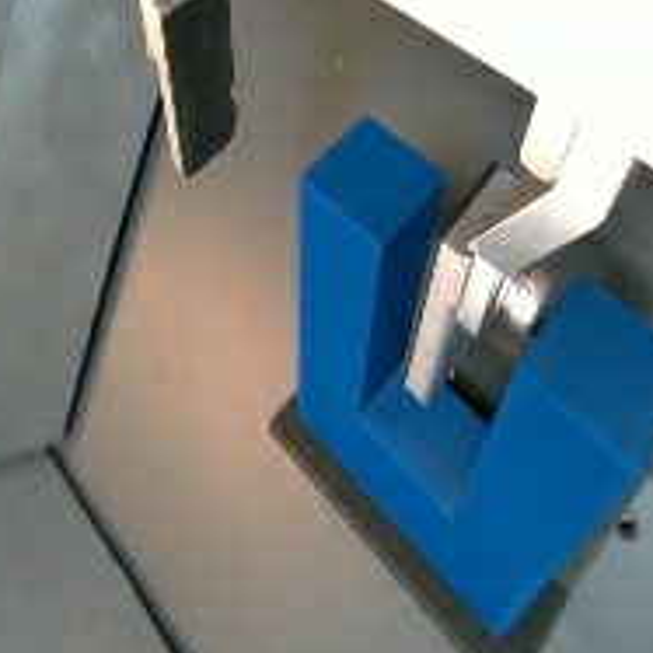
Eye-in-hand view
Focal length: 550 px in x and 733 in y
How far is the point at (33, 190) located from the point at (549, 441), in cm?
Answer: roughly 28.9 cm
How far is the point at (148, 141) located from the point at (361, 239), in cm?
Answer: roughly 21.0 cm
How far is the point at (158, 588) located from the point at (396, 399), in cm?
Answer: roughly 20.6 cm
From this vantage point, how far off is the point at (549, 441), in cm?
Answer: roughly 13.4 cm
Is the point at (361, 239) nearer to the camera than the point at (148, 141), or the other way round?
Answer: the point at (361, 239)
